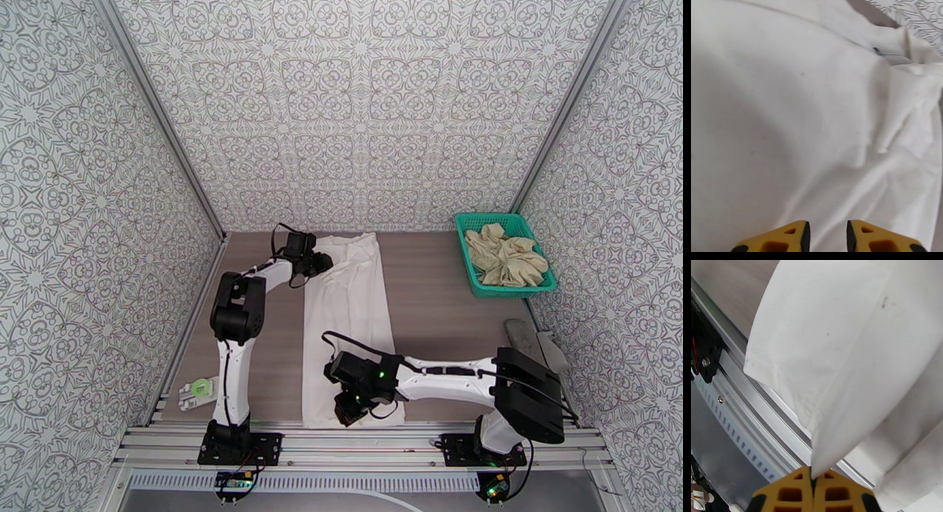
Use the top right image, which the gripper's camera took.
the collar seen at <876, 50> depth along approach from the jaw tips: 13.5 centimeters
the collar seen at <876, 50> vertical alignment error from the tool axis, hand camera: up: 8.1 centimeters
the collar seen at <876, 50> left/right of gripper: right
